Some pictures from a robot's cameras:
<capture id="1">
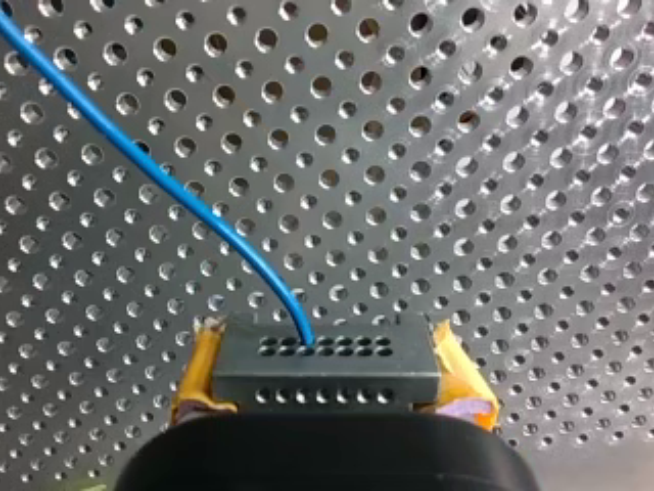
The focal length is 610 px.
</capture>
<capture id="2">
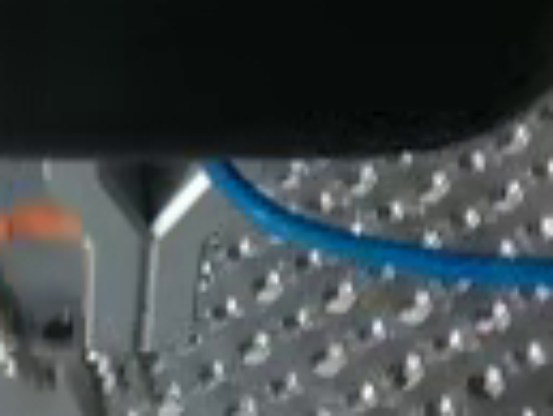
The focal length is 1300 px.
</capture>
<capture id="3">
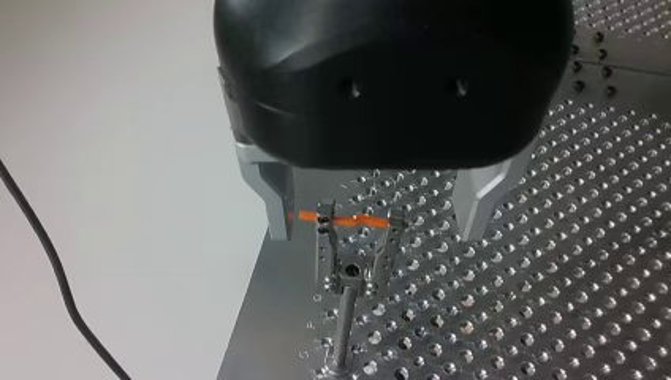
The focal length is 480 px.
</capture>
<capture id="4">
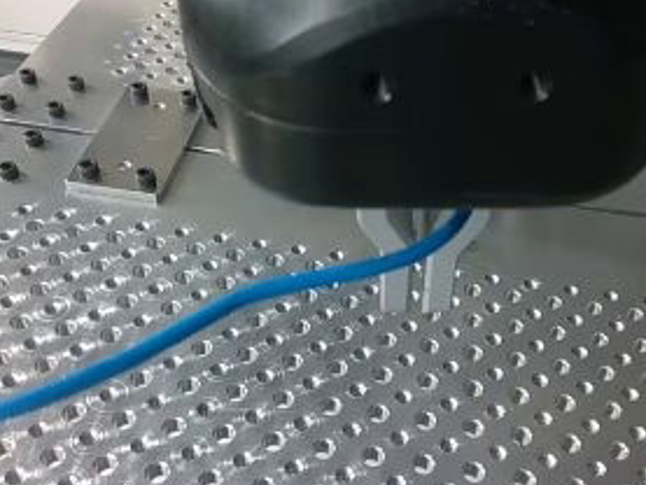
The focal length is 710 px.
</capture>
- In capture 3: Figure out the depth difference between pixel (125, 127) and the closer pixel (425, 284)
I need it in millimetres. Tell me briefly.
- It's 97 mm farther away.
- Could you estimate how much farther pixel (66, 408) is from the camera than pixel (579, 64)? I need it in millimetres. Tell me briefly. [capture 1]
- Pixel (66, 408) sits 76 mm further back.
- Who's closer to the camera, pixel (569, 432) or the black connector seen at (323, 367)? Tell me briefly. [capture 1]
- It looks like the black connector seen at (323, 367) is nearer.
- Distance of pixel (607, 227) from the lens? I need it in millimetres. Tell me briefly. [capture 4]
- Its depth is about 388 mm.
